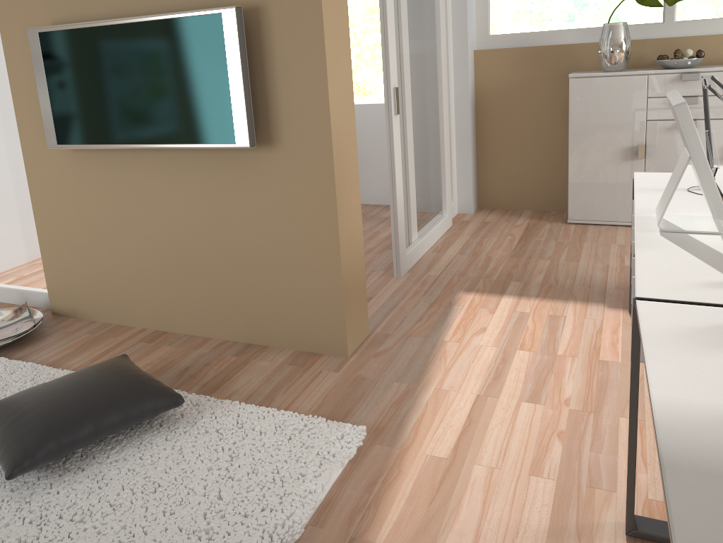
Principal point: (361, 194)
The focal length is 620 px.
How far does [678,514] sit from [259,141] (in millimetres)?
2184

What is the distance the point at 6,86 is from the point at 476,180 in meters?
3.46

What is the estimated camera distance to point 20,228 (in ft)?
11.8

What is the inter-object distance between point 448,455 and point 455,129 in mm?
3260

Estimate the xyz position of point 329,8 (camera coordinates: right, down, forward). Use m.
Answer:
(-0.13, -0.76, 2.52)

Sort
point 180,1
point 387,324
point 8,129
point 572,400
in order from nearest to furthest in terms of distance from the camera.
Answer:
point 572,400
point 180,1
point 387,324
point 8,129

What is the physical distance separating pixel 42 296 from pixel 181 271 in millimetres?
1133

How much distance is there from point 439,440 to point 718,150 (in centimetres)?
310

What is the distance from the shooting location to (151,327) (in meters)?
3.23

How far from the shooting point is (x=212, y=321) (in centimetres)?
306

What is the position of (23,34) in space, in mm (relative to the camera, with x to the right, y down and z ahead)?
(-1697, -800, 3121)

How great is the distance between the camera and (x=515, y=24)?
4911 millimetres

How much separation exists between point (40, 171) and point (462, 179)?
307cm

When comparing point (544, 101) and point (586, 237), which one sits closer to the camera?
point (586, 237)

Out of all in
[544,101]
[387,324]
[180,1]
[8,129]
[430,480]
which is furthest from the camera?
[544,101]

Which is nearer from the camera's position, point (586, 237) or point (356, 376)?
point (356, 376)

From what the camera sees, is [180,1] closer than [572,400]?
No

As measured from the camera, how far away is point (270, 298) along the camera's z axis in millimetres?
2886

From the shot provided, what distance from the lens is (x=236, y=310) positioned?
2.98 metres

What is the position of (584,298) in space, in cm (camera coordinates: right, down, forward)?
(117, 55, 326)

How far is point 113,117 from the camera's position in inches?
112

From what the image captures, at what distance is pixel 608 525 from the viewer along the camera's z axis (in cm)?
173

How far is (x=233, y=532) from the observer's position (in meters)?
1.75
